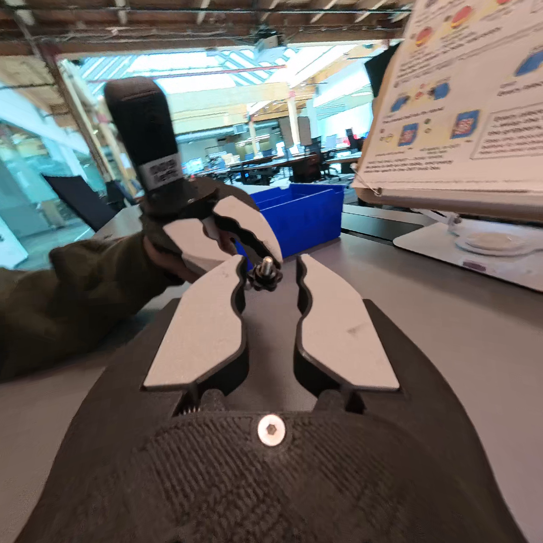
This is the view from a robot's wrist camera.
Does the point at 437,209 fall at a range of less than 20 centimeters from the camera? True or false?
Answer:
false
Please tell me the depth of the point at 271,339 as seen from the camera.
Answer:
25.2 centimeters
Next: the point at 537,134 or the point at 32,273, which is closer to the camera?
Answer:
the point at 537,134
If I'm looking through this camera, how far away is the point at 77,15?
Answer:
342.2 centimeters
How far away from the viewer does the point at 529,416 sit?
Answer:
14.8 centimeters
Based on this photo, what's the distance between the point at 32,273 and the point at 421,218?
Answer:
65.2 centimeters
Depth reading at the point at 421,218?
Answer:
48.4 centimeters
